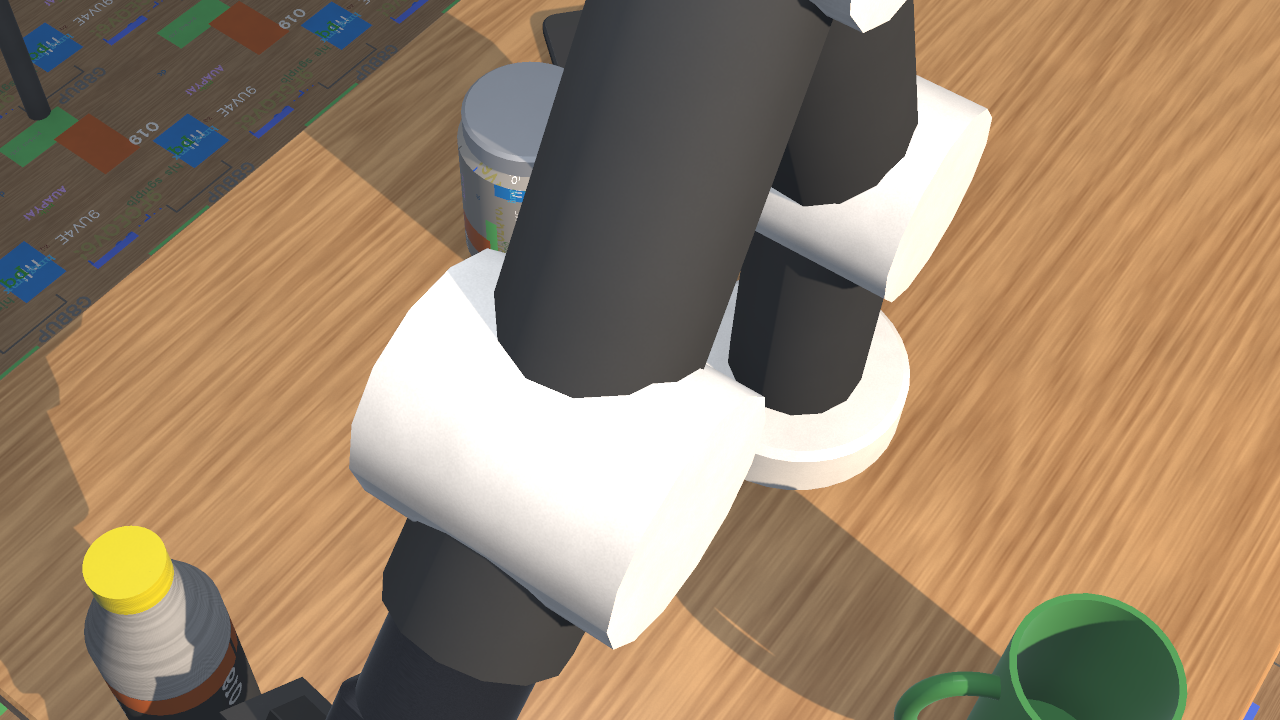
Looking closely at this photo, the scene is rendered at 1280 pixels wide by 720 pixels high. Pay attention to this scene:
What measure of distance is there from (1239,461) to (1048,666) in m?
0.191

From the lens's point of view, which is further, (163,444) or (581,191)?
(163,444)

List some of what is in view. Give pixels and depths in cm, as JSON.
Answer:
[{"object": "bottle", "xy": [161, 631], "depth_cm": 58.1}]

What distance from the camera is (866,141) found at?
56.9 cm

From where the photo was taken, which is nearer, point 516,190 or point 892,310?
point 516,190

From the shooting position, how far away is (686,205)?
1.408 feet

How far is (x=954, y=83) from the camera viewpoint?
3.122ft

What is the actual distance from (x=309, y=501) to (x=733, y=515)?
8.29 inches

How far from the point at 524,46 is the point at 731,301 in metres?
0.252

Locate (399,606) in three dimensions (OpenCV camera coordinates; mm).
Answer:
(-76, 78, 492)

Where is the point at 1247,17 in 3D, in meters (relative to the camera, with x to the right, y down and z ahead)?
(0.390, -0.220, 0.996)

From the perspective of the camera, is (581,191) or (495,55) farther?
(495,55)

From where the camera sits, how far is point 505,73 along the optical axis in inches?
31.34

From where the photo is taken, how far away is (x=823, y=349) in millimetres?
721

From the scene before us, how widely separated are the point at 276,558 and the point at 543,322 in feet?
1.164

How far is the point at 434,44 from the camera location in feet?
3.129

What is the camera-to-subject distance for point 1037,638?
65.9cm

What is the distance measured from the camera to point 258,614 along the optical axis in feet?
2.402
